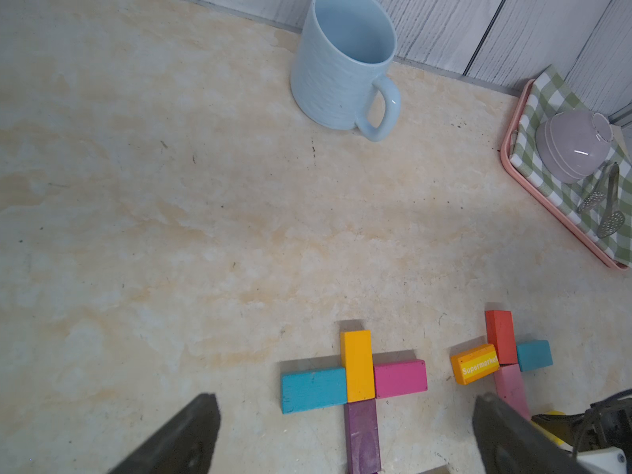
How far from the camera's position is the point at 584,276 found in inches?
15.37

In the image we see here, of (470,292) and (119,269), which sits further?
(470,292)

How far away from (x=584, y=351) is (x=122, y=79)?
65.6 cm

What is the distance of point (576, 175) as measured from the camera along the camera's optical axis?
1.269 feet

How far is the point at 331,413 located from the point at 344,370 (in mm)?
40

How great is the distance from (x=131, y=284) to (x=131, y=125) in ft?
0.464

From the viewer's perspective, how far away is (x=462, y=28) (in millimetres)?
380

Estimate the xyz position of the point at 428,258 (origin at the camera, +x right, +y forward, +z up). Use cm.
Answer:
(14.1, 31.9, -2.6)

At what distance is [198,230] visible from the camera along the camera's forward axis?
0.259 metres

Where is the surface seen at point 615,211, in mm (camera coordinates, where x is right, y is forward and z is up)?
(503, 406, 42)

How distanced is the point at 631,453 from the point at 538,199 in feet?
1.037

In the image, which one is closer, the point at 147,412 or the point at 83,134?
the point at 147,412

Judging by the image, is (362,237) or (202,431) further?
(362,237)

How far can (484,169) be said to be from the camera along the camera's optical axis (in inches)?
15.23

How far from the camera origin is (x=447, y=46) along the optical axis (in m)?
0.398

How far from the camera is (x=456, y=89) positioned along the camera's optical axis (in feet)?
1.359

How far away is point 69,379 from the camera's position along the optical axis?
209 mm
